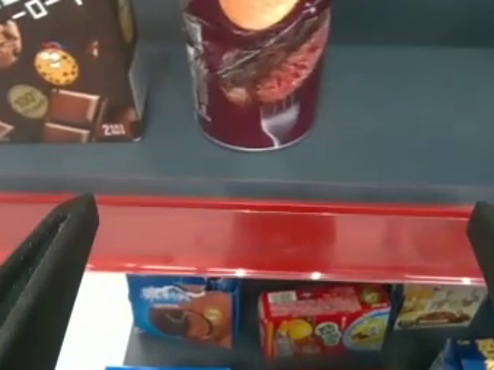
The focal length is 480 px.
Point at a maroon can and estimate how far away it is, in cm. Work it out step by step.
Location: (260, 61)
Edge pixels: (191, 62), (322, 62)
Size in the image = 322 - 191 = 131 px
Real size ~ 6.0 cm
Depth = focal length * real size / size in the image = 480 * 6.0 / 131 = 22.0 cm
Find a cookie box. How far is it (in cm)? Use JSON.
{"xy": [18, 54], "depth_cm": 20.9}
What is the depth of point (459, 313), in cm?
61.1
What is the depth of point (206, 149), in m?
0.246
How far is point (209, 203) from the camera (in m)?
0.214
